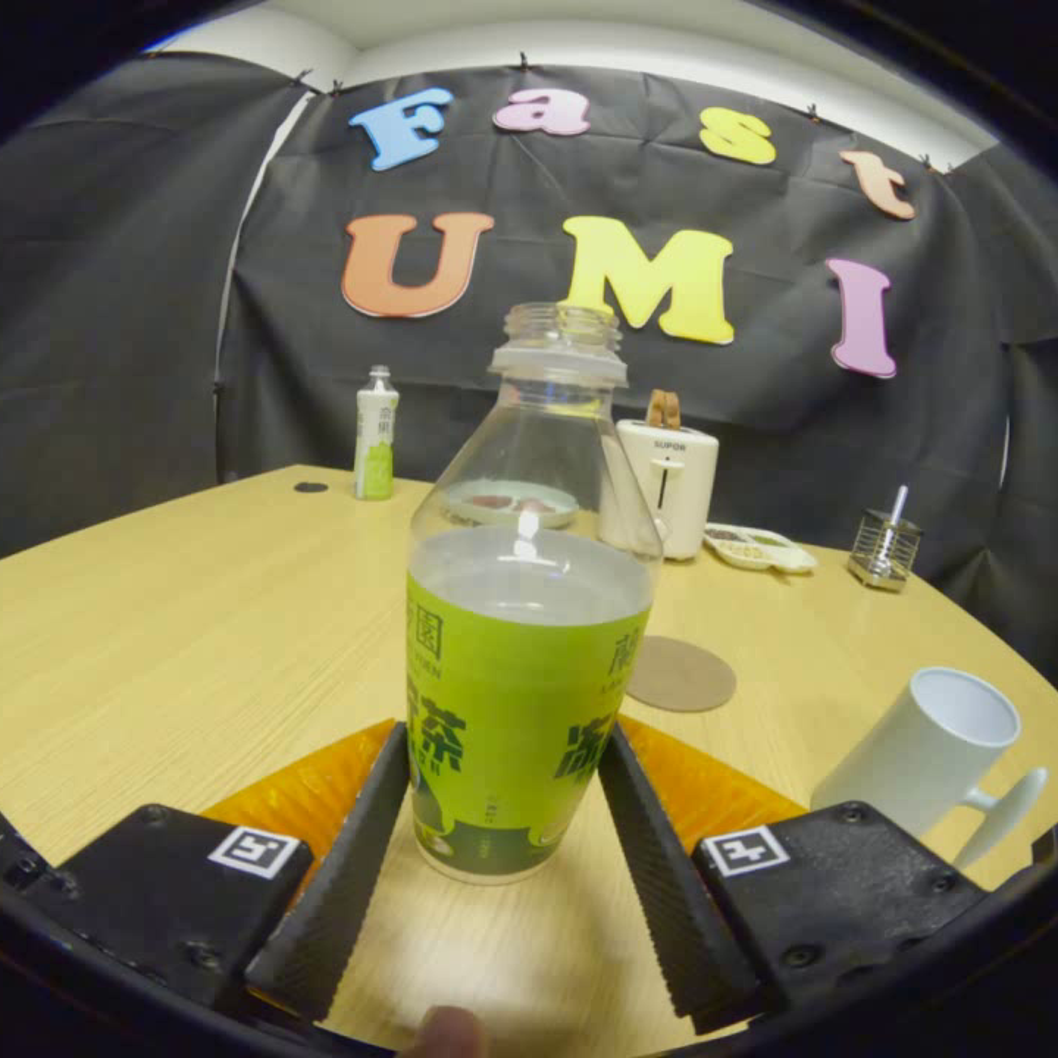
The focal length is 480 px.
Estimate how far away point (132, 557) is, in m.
0.34
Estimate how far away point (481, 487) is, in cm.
10.1
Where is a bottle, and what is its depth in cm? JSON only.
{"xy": [532, 560], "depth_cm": 9.4}
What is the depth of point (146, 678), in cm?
19.7
